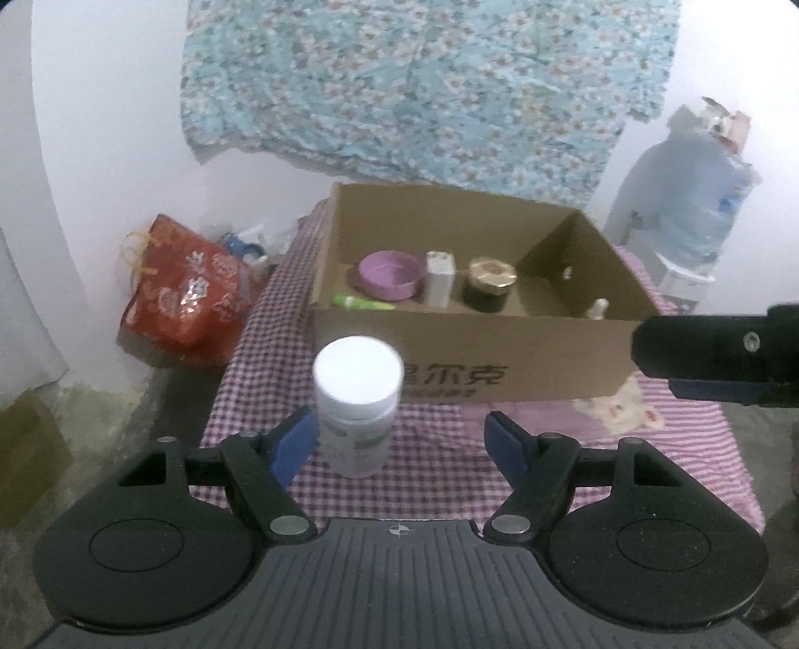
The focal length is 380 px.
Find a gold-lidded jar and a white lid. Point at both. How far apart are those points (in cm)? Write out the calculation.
Gold-lidded jar: at (489, 282), depth ~ 39.1 cm
White lid: at (359, 373), depth ~ 20.9 cm
Gap across the image ~ 13.9 cm
Depth gap = 39.1 - 20.9 = 18.2 cm
Total distance = sqrt(gap across the image**2 + depth gap**2) = sqrt(13.9**2 + 18.2**2) = 22.9 cm
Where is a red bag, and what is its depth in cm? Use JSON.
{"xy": [190, 303], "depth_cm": 66.7}
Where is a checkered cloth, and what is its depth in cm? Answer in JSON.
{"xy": [439, 472], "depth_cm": 27.6}
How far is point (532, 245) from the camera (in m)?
0.45
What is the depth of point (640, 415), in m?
0.33
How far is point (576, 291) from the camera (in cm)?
42.5
